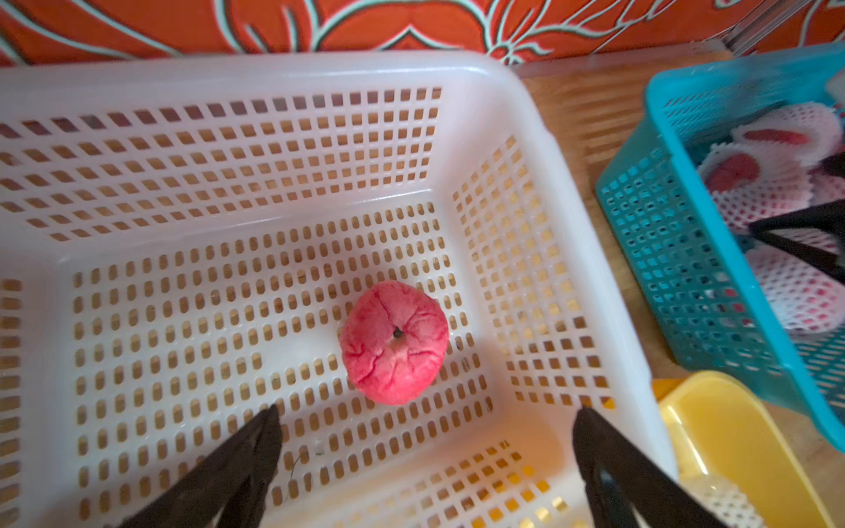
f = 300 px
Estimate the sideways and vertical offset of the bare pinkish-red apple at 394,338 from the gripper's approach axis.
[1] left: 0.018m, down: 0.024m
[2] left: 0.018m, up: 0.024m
1
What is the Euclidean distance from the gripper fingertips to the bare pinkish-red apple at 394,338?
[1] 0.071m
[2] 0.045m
1
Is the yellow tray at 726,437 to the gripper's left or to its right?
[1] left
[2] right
2
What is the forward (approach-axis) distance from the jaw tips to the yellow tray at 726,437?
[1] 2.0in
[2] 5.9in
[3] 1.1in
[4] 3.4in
4
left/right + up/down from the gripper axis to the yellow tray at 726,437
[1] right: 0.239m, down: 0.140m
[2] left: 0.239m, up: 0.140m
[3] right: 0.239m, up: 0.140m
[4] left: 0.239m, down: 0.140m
1
